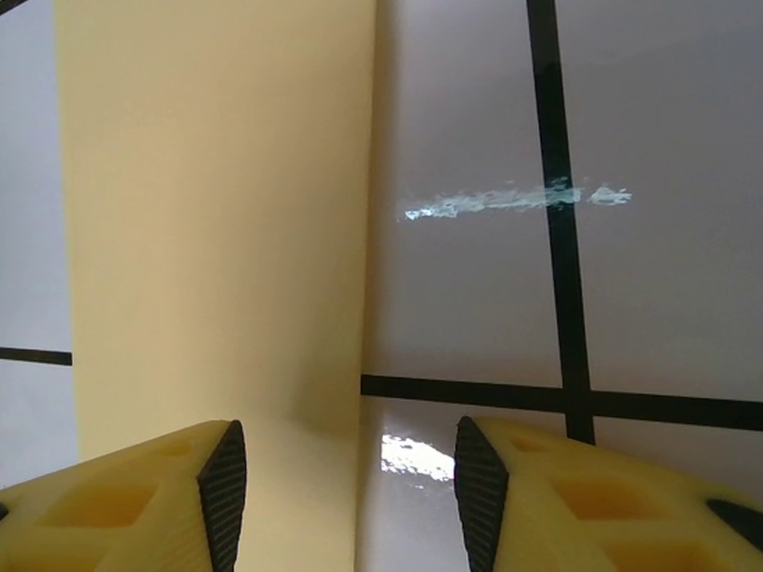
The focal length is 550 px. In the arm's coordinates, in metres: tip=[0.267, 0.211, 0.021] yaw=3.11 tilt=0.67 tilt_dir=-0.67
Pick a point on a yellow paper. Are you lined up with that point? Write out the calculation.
Yellow paper: at (215, 22)
Where the gripper would land if lowered vertically: (382, 424)
Offset right in the image ~ -0.034 m
Offset up in the image ~ 0.078 m
Image right, in the arm's axes = (cos(yaw), sin(yaw)) = (cos(3.11), sin(3.11)) = (-1.000, 0.032)
Image up, in the arm's axes = (-sin(yaw), cos(yaw)) = (-0.032, -1.000)
Move = offset right * image right + offset up * image up = -0.034 * (-1.000, 0.032) + 0.078 * (-0.032, -1.000) = (0.032, -0.079) m
Goal = tip + move = (0.267, 0.211) + (0.032, -0.079) = (0.299, 0.132) m
Length of the move = sqrt(0.032**2 + (-0.079)**2) = 0.085 m
Lined up (within 0.02 m)? 0.085 >= 0.02, so no
